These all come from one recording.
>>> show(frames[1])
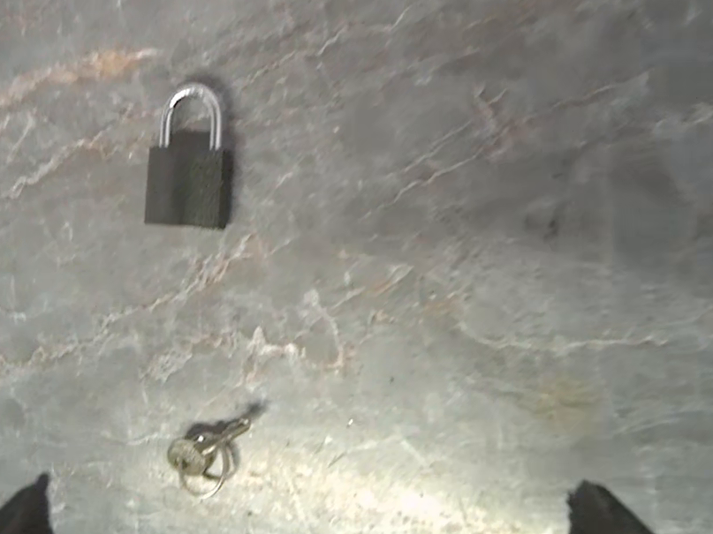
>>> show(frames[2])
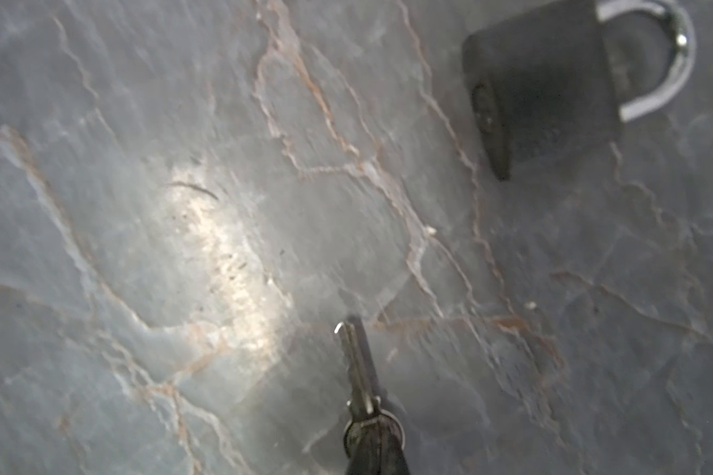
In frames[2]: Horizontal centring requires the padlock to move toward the left.
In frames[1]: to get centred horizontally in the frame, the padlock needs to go right.
